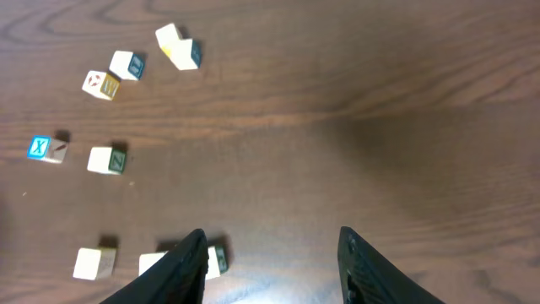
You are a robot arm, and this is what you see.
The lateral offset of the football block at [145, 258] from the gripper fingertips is 0.14 m left.
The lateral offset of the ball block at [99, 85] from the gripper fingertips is 0.24 m left.
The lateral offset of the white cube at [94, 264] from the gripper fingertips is 0.21 m left.
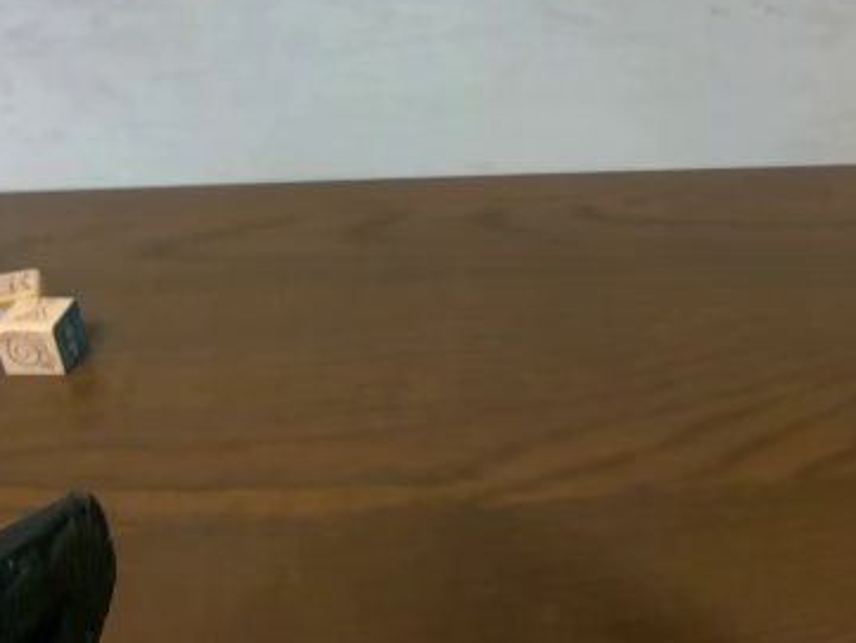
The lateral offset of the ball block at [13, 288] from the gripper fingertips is 0.25 m left.
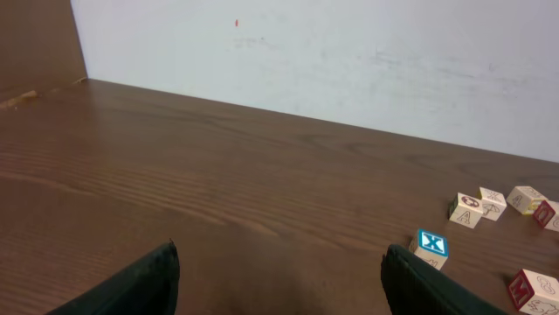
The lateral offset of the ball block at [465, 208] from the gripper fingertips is 0.24 m right.
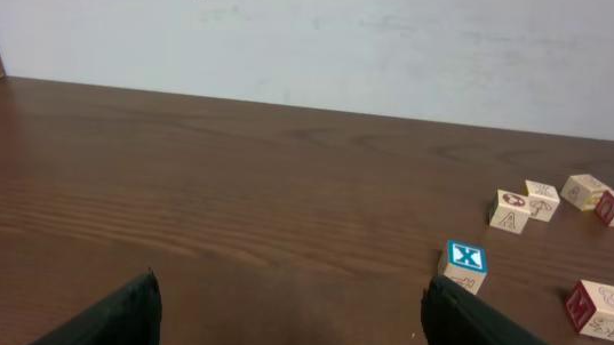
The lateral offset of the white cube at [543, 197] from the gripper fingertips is 0.26 m right.
